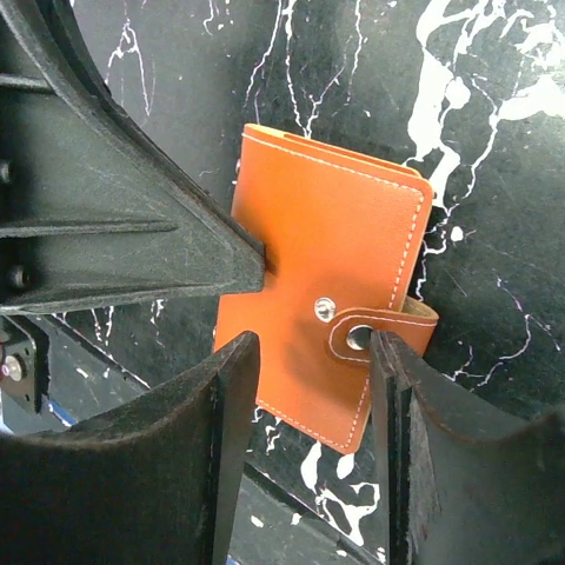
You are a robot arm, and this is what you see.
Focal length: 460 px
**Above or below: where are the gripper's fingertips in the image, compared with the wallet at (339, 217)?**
below

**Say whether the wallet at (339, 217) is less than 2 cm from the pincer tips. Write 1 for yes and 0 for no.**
0

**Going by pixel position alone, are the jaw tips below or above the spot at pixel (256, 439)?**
above

